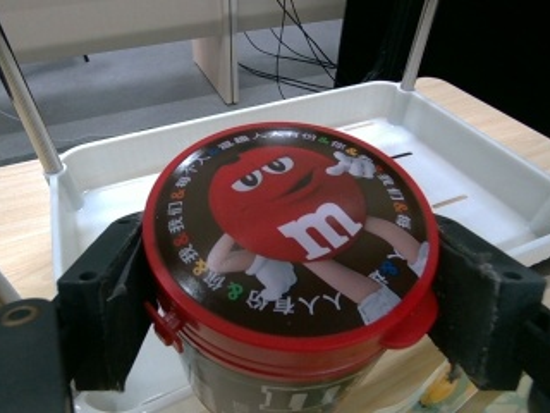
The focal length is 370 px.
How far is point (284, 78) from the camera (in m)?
1.82
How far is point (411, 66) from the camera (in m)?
0.33
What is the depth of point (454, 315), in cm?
7.9
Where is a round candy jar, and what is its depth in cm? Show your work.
Pixel: (291, 238)
Edges: (152, 269), (436, 264)
Size in pixels = sqrt((436 - 152)^2 + (269 - 264)^2) = 284 px
Actual size ≈ 5.8 cm
Depth = focal length * actual size / size in pixels = 370 * 5.8 / 284 = 7.6 cm
